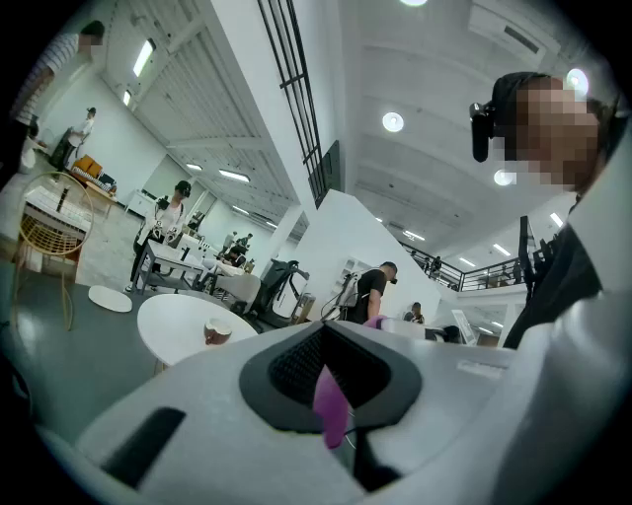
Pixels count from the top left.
> Checking: how far is the spot at pixel column 248, row 309 from my camera right now? Tell me briefly.
1.19 m.
> At what distance from the camera does the spot at pixel column 190, row 260 appear? Answer in a sentence.
The spot at pixel column 190, row 260 sits about 1.56 m away.
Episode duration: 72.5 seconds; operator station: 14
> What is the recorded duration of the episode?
72.5 seconds
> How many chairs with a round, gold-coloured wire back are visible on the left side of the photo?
There is one such chair.
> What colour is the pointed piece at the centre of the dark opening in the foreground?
Purple
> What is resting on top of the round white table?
A cup is resting on the round white table.
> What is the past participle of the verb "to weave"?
The past participle of "to weave" is "woven".
